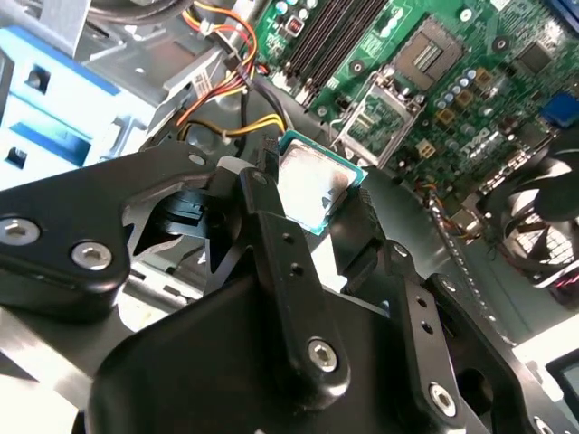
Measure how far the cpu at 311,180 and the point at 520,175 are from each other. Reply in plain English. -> My estimate is 20.2 centimeters.
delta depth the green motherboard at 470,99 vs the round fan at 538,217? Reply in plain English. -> 4.6 centimeters farther.
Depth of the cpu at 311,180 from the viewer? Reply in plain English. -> The cpu at 311,180 sits about 14.8 centimeters away.
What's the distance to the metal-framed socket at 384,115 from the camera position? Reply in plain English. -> The depth is 29.8 centimeters.
